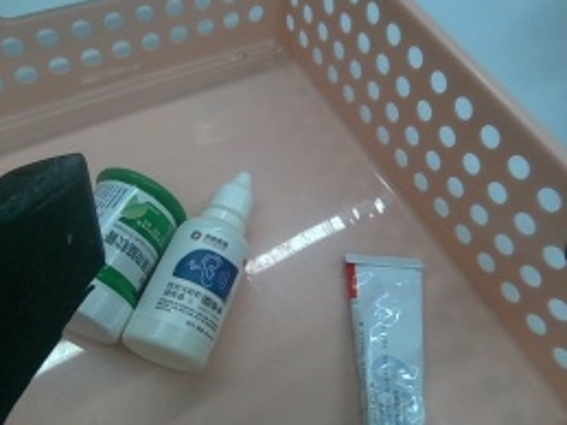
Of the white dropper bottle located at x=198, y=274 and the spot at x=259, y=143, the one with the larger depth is the spot at x=259, y=143.
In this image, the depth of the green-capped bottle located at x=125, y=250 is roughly 0.172 metres.
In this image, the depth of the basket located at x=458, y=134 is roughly 0.180 metres.
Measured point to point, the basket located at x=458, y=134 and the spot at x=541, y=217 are 0.044 metres apart.
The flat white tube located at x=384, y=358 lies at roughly 0.179 metres from the camera.
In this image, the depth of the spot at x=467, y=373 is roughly 0.189 metres.
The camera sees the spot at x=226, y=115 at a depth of 0.251 metres.
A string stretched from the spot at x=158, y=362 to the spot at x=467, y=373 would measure 0.120 metres.
